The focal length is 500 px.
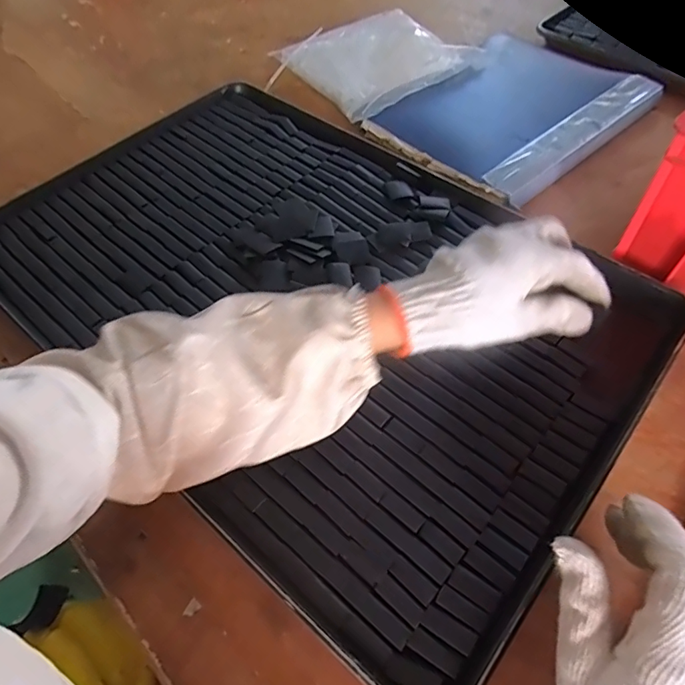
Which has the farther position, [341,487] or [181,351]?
[341,487]

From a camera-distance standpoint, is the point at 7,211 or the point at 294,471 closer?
the point at 294,471

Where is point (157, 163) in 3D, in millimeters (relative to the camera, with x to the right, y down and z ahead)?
(-210, -203, 569)

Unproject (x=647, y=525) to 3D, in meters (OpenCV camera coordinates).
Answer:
(0.154, 0.093, 0.252)

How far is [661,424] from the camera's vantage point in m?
0.39

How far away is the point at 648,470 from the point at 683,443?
4.6 cm

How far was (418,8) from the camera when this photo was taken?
868mm

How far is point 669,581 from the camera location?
0.23 meters

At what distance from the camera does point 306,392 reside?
0.32 metres

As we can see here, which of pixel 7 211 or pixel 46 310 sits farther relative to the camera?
pixel 7 211

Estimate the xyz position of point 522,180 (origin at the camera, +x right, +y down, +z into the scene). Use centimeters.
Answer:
(19.2, -17.3, 53.3)

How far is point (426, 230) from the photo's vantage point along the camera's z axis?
1.617 feet

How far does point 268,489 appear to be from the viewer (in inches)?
13.80

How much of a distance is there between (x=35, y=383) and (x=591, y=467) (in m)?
0.35

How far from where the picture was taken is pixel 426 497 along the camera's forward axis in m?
0.35

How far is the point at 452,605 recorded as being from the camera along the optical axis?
0.31m

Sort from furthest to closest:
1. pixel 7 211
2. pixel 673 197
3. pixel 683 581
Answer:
pixel 7 211 → pixel 673 197 → pixel 683 581

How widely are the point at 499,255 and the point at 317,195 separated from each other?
0.865 ft

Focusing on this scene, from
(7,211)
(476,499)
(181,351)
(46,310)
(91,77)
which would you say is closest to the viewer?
(181,351)

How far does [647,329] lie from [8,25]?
103.5 centimetres

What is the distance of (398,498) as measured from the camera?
0.35 metres

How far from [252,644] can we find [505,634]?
0.515 feet

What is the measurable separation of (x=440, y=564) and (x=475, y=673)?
0.06 meters
